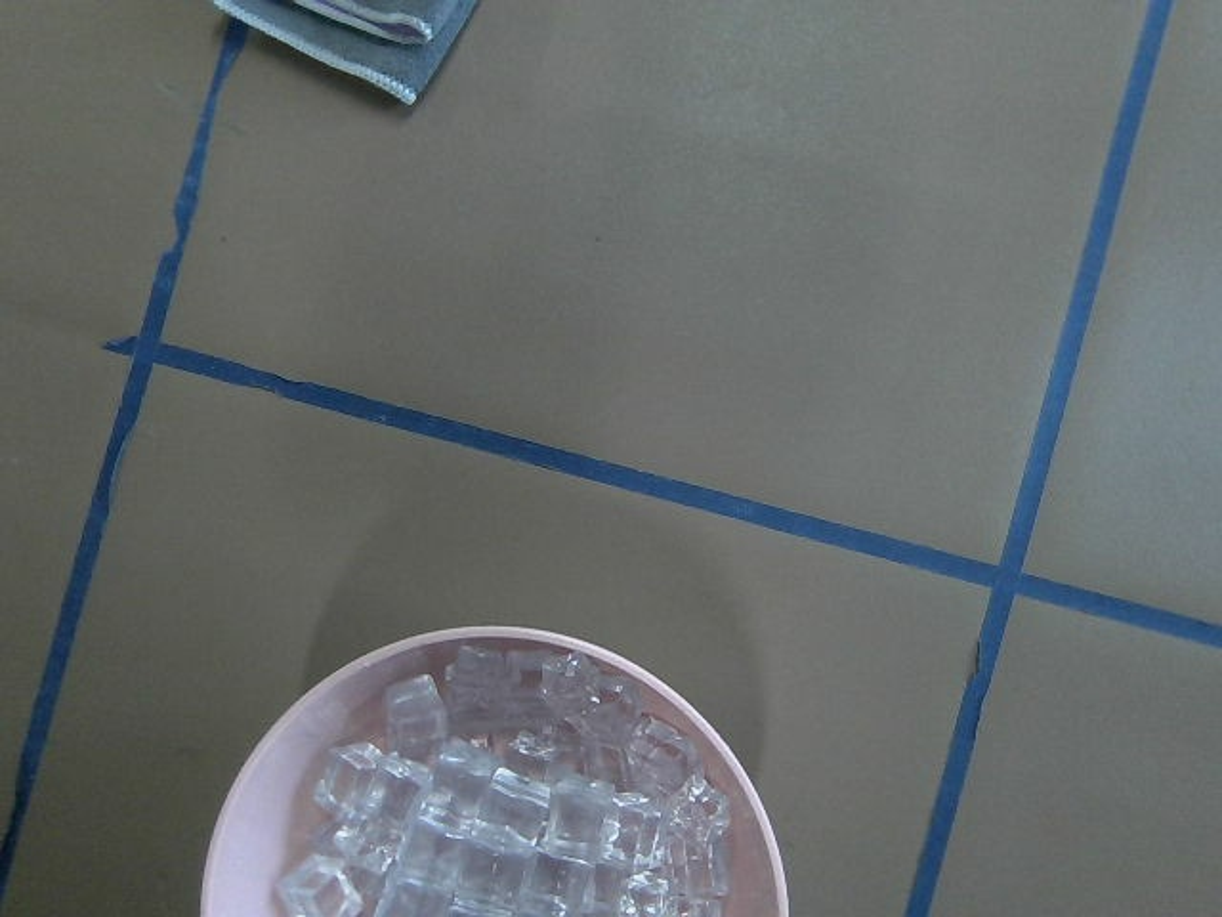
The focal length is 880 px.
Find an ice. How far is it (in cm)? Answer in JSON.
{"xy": [316, 889], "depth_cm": 33.9}
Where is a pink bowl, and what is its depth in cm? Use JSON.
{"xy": [270, 812], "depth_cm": 33.3}
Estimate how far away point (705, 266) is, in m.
0.402
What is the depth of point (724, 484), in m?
0.400
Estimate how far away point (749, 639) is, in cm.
39.8
